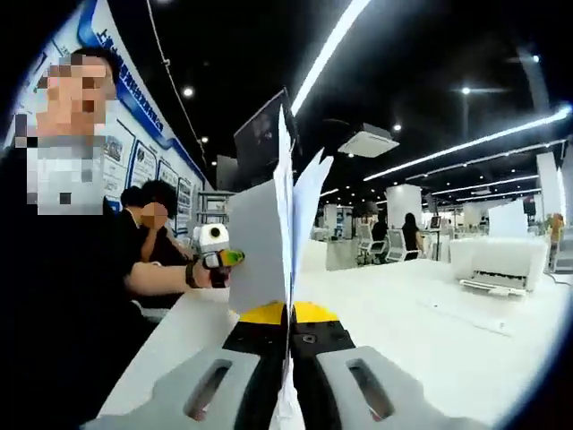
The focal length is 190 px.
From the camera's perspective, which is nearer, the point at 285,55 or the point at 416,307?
the point at 416,307

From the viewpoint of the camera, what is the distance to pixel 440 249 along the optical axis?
9.364 ft

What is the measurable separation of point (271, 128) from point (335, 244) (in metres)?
4.98

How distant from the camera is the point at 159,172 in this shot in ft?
7.67

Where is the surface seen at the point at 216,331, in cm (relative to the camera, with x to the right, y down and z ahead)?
(-12.6, 20.1, 27.5)

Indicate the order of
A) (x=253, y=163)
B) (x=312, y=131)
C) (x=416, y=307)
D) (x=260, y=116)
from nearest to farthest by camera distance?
(x=416, y=307), (x=260, y=116), (x=253, y=163), (x=312, y=131)

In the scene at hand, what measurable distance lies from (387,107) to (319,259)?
2.63 m

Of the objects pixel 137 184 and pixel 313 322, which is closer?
pixel 313 322

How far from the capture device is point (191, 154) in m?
3.81

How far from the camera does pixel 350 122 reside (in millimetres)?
2991

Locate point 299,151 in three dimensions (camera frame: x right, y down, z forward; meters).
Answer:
(0.053, -0.287, 0.787)

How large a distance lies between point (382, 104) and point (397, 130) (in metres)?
0.77

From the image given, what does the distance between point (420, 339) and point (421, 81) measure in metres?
3.00

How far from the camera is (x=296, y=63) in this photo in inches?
70.49

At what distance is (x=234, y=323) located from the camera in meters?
0.31

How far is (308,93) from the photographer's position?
1.94m

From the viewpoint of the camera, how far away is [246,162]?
1139 mm
